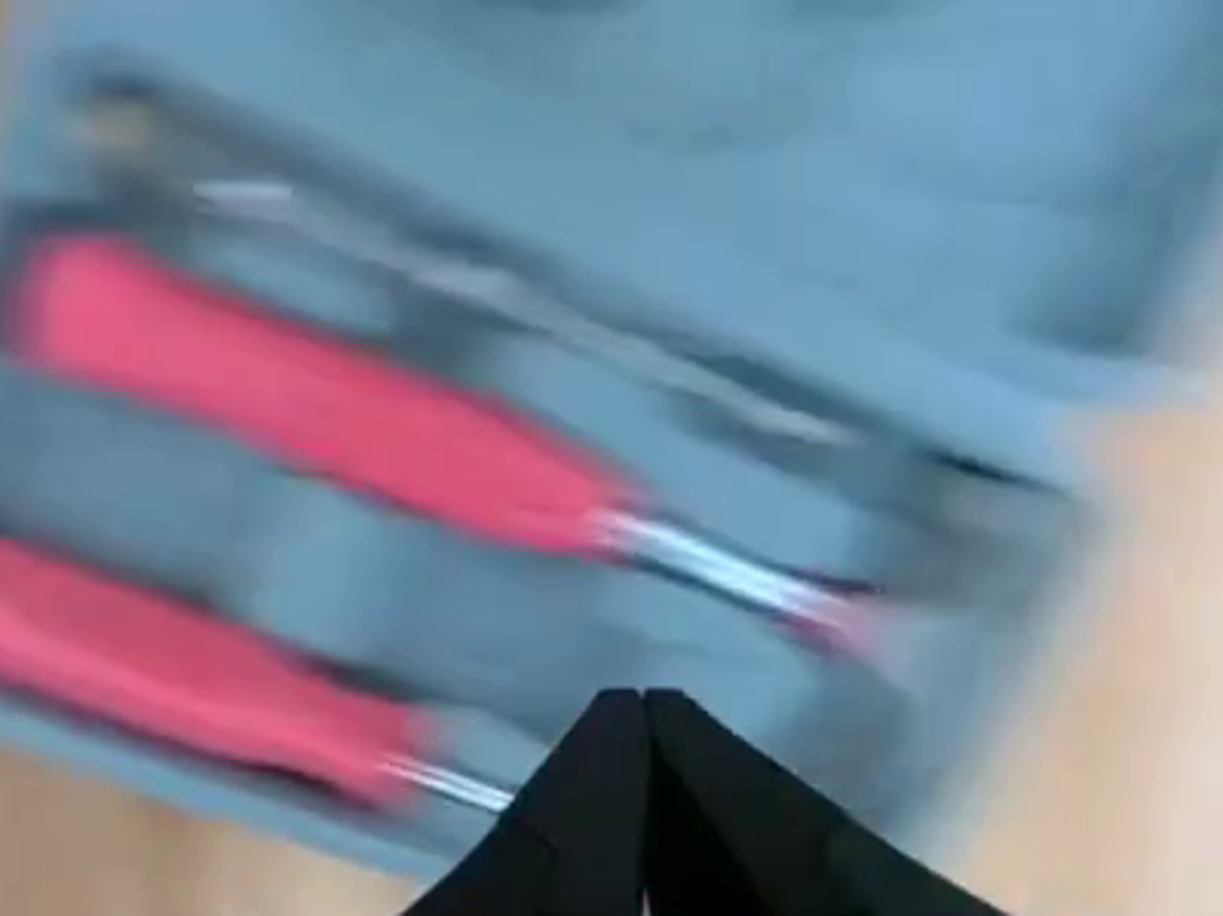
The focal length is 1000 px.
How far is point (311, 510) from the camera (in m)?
0.18
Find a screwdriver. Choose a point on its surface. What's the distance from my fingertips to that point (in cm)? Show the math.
Where the fingertips would meet: pixel (639, 725), depth ≈ 10.9 cm
Screwdriver: pixel (22, 617), depth ≈ 18.5 cm
Ahead = object depth - fingertip depth = 18.5 - 10.9 = 7.6 cm
Right of the fingertips ≈ -10.7 cm
Down from the fingertips ≈ -0.7 cm
Total distance = sqrt(ahead^2 + right^2 + down^2) = sqrt(7.6^2 + (-10.7)^2 + (-0.7)^2) = 13.1 cm
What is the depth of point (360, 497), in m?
0.18
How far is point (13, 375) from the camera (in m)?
0.18
